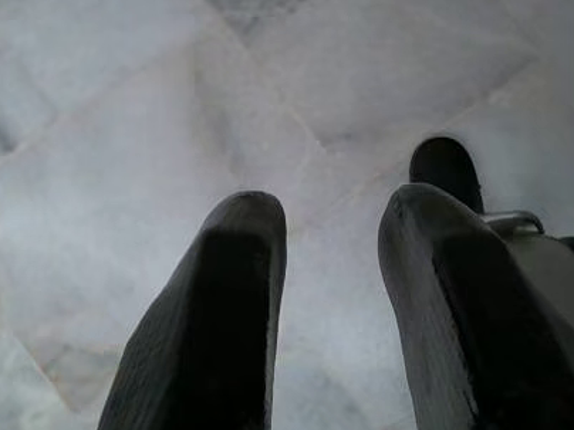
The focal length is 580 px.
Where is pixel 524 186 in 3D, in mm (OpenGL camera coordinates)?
(263, 31, -633)

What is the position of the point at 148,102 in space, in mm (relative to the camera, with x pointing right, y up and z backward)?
(-168, 137, -696)

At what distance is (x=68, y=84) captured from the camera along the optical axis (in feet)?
2.345

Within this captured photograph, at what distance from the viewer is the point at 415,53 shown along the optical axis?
63.2cm

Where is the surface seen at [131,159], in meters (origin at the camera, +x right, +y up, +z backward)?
(-0.191, 0.069, -0.711)

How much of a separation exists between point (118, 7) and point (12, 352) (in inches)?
18.66

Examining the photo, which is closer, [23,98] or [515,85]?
[515,85]

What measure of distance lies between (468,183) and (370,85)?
154mm

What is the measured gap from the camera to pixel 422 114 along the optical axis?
2.101ft

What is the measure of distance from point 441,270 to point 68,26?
740mm

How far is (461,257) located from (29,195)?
0.763 meters

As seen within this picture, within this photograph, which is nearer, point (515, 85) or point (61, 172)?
point (515, 85)

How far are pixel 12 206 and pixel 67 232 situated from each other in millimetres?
85

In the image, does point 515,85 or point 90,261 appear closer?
point 515,85

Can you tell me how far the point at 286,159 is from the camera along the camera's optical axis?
2.214 ft

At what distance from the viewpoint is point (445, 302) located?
0.218 ft

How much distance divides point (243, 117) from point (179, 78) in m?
0.092

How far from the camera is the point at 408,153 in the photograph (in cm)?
64.9

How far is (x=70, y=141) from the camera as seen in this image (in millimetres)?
724

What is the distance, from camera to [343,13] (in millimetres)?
640

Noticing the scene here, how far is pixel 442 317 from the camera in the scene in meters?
0.068
